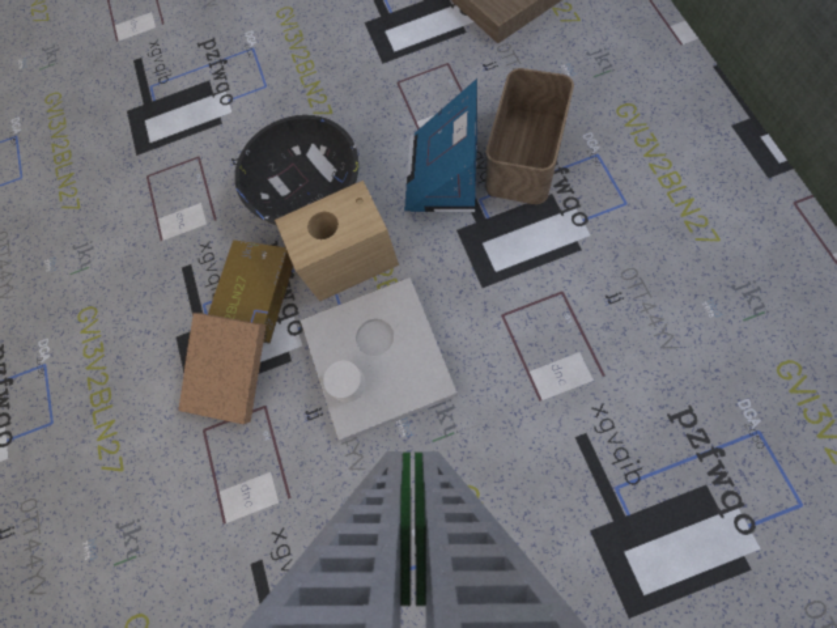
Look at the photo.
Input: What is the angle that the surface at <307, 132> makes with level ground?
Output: 63 degrees
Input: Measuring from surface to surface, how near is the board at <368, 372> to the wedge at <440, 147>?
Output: 7 cm
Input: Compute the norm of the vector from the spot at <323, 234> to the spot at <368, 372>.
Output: 13 cm
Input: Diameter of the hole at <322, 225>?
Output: 3 cm
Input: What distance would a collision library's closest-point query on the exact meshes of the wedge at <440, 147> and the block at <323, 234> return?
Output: 3 cm
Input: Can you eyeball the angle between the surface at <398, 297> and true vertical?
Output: 90 degrees
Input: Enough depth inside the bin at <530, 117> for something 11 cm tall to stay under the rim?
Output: no
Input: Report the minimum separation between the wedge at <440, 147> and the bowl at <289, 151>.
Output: 5 cm
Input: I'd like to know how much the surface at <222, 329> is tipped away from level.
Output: 19 degrees
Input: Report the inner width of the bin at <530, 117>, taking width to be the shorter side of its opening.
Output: 6 cm
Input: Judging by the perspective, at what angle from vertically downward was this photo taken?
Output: 20 degrees
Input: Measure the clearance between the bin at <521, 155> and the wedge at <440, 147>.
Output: 1 cm
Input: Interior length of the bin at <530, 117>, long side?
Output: 10 cm
